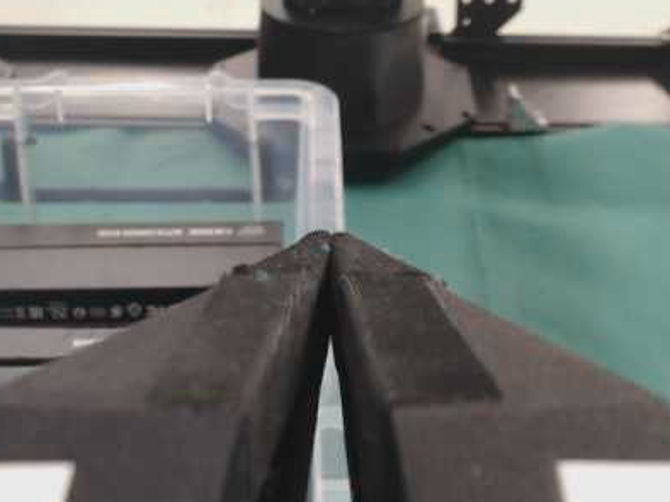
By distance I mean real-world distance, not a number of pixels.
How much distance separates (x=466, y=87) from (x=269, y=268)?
0.605 metres

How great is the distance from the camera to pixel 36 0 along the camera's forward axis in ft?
7.223

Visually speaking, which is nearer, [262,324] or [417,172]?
[262,324]

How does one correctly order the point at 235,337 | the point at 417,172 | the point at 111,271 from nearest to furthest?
the point at 235,337 → the point at 111,271 → the point at 417,172

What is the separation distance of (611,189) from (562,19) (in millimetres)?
1482

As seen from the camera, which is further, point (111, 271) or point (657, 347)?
point (657, 347)

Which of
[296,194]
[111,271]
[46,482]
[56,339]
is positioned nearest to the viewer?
[46,482]

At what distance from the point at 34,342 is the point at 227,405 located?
317mm

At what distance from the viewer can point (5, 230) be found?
1.454ft

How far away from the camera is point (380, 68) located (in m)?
0.657

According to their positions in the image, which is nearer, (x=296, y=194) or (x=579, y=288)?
(x=296, y=194)

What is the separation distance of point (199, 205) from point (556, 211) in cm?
23.1

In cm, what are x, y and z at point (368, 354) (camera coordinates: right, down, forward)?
(0.3, 1.0, 10.7)

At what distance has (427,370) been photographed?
0.101m

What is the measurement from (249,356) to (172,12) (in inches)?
84.76

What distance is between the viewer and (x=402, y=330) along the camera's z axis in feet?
0.373

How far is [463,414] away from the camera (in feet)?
0.277

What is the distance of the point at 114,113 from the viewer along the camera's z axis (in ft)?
1.532

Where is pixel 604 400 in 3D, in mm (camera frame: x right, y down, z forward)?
(21, 12, 86)

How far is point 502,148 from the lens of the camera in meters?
0.690

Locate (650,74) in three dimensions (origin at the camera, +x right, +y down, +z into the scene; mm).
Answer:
(230, -129, 788)

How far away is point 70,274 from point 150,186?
4.08 inches

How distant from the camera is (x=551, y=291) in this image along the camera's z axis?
587 millimetres
